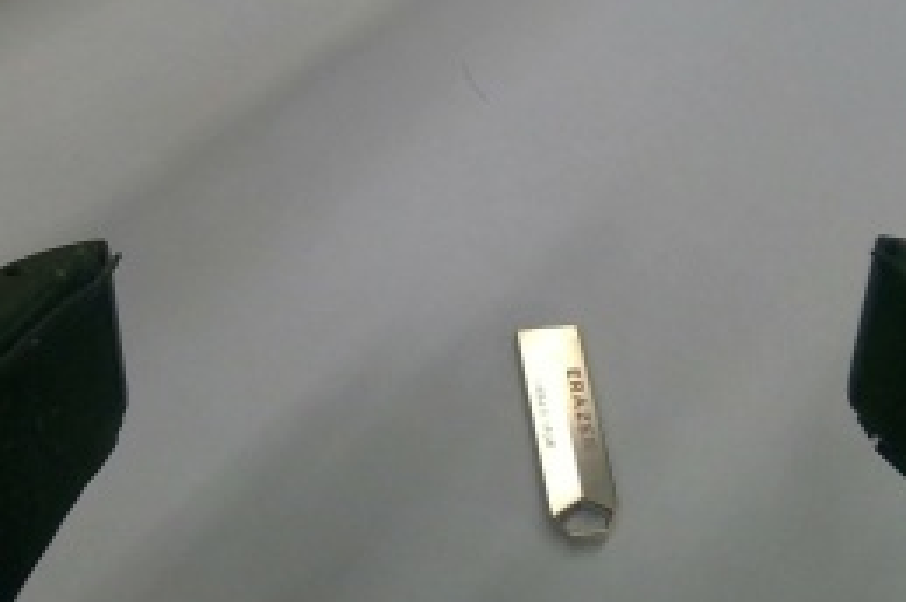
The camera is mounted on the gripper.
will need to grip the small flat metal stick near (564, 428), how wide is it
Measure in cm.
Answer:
Roughly 1.2 cm.
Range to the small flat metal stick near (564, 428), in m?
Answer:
Roughly 0.136 m.
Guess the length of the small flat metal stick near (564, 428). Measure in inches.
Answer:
Roughly 1.5 in.
